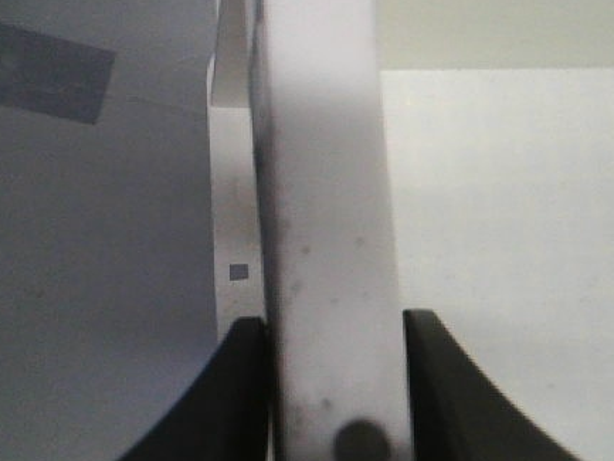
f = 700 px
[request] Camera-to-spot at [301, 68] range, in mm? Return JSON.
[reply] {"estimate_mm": 95}
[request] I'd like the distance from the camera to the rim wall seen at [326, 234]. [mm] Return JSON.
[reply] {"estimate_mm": 93}
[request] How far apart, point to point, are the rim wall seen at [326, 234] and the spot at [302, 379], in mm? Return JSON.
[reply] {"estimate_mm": 19}
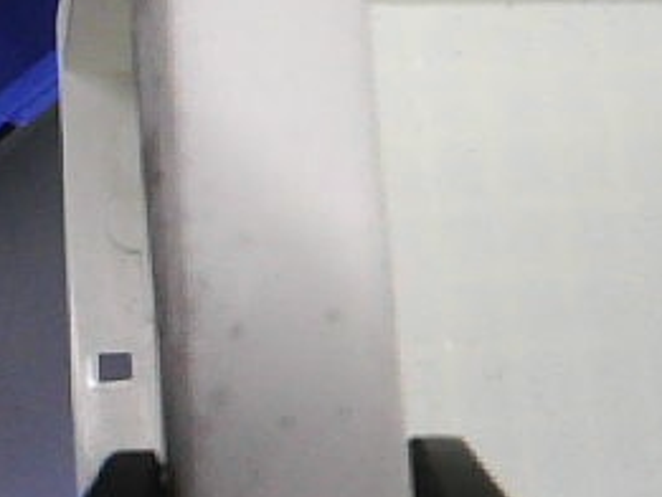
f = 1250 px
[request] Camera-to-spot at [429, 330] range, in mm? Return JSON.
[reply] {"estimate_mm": 343}
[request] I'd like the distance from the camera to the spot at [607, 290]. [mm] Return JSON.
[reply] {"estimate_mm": 327}
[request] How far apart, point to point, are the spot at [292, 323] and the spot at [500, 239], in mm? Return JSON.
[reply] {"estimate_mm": 239}
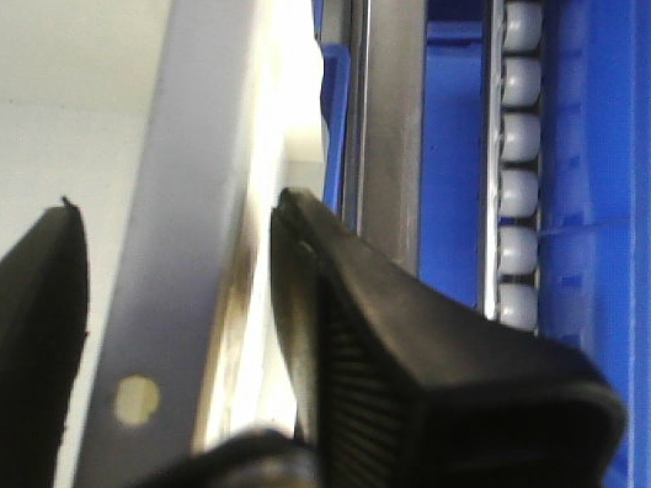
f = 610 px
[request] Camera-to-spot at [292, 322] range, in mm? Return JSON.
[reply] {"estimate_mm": 111}
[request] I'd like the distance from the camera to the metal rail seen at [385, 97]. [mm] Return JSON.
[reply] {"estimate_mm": 332}
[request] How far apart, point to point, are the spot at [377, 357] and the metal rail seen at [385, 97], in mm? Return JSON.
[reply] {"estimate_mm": 283}
